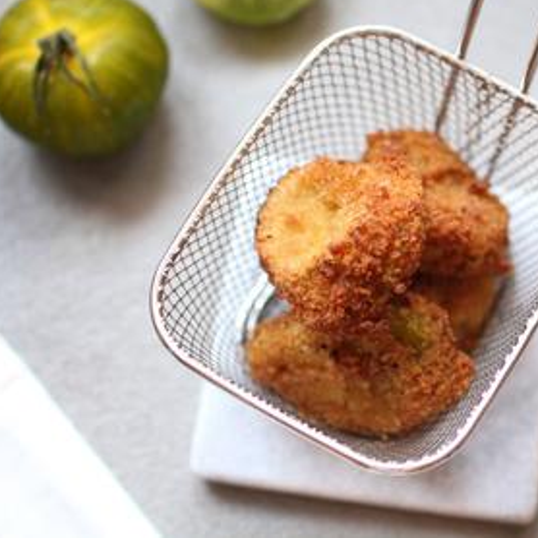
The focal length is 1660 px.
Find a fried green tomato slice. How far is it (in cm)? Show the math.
Position in the image: (364, 370)
Edges: (248, 366), (473, 372)
Span in pixels = √((473 − 248)² + (372 − 366)²) = 225 px
Actual span ≈ 6.8 cm
Depth = focal length × actual span / span in pixels = 1660 × 6.8 / 225 = 50.2 cm
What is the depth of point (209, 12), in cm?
60.8
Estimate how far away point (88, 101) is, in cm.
55.2
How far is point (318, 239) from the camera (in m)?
0.480
